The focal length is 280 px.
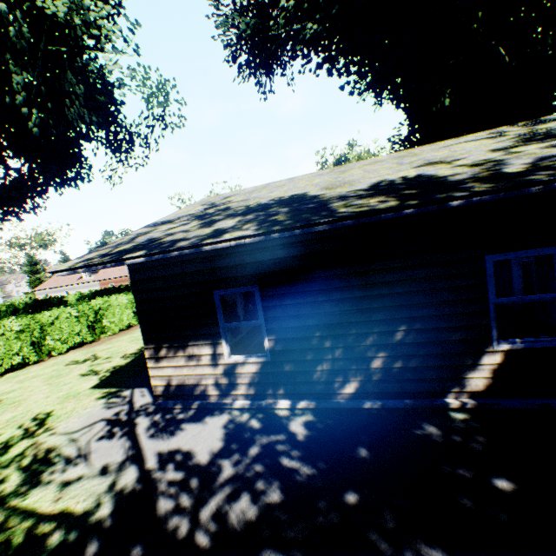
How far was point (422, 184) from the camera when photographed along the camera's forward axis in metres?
4.36

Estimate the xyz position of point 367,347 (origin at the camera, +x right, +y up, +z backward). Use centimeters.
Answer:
(168, -132, -525)

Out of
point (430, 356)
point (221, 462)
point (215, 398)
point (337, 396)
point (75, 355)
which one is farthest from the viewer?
point (75, 355)

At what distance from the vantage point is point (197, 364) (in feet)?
20.7

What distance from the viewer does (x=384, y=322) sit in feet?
16.8

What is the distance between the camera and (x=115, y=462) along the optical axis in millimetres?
5012

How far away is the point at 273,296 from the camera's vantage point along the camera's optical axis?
5609 millimetres

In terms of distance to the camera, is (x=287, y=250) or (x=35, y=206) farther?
(x=35, y=206)

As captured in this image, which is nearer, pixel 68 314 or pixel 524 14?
pixel 68 314

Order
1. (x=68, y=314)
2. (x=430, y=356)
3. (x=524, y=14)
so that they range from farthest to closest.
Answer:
(x=524, y=14) > (x=68, y=314) > (x=430, y=356)

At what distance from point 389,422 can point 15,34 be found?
15347 mm

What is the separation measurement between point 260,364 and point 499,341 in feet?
14.3

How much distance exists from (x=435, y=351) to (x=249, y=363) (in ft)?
11.8

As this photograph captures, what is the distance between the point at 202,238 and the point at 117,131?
57.6ft

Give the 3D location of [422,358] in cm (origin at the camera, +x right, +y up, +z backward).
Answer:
(261, -145, -501)

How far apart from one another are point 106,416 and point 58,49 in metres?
12.6

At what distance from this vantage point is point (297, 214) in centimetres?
462

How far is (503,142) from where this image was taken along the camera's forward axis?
6.14 metres

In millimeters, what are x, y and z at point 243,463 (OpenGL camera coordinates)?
(-554, -2995, -4488)

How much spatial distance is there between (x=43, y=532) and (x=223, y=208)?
6703 millimetres

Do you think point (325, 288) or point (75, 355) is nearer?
point (325, 288)

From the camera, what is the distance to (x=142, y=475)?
4.58 m

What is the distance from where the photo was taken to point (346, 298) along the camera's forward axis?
5230mm
